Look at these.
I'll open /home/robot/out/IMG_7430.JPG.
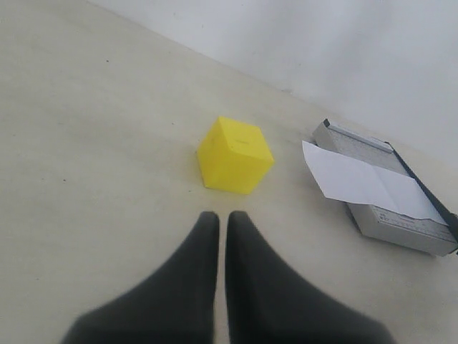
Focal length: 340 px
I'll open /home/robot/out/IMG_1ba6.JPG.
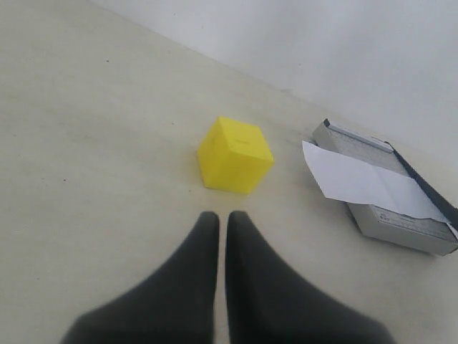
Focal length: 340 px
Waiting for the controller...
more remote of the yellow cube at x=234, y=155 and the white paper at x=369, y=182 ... white paper
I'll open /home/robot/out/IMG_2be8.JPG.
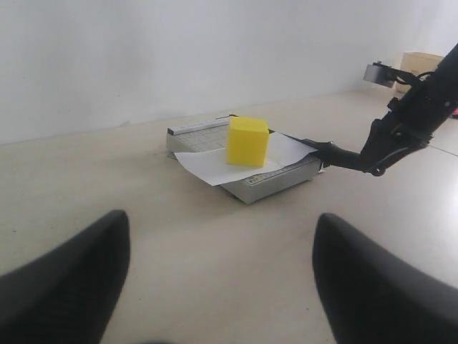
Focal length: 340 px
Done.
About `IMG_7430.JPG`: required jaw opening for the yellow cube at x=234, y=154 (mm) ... 93
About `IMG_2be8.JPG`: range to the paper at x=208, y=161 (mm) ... 552
